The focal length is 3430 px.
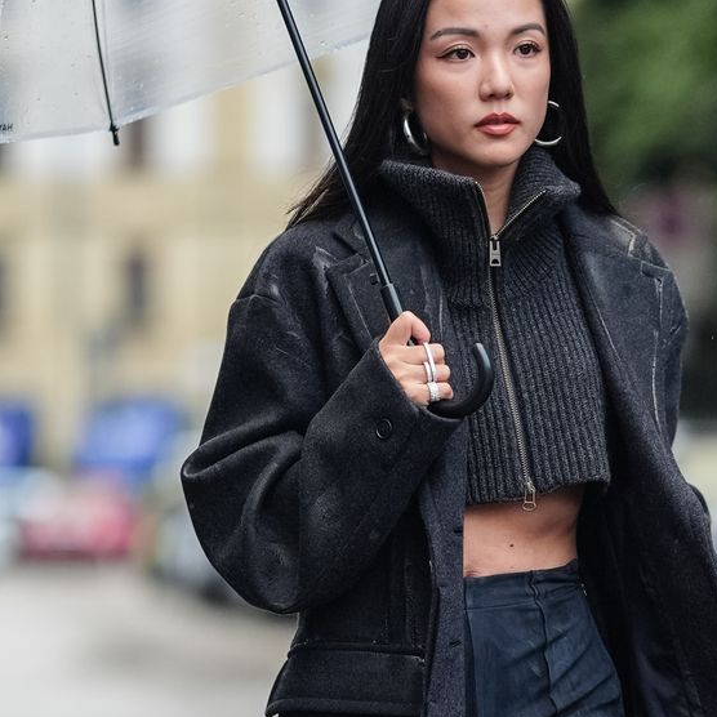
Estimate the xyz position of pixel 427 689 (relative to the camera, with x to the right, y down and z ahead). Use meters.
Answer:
(0.08, 0.37, 3.85)

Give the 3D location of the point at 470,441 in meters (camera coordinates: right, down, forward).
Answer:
(0.13, 0.10, 4.00)

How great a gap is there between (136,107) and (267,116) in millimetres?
61516

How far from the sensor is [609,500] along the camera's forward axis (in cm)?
410

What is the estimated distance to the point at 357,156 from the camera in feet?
13.6

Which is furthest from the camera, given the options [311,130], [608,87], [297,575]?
[311,130]

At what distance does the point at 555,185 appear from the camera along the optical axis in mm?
4093

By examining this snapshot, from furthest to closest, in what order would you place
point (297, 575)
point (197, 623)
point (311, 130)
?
point (311, 130) > point (197, 623) > point (297, 575)

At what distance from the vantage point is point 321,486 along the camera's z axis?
3.87 m

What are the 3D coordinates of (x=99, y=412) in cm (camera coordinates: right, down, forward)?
(-506, 105, 6721)

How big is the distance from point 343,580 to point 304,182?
0.63m

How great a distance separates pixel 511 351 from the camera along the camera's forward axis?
406 cm

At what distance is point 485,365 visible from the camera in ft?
12.8

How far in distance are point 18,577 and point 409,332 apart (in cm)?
4470

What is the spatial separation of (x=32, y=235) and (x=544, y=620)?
211 ft

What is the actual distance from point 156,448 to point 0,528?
49.3ft

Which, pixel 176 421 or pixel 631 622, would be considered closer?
pixel 631 622

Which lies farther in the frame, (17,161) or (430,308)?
(17,161)

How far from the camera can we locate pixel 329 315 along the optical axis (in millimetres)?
4022

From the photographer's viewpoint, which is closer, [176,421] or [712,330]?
[712,330]

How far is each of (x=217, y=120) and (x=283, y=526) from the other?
6296cm

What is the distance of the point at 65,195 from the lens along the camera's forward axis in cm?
6849

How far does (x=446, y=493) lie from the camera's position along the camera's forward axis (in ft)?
12.8
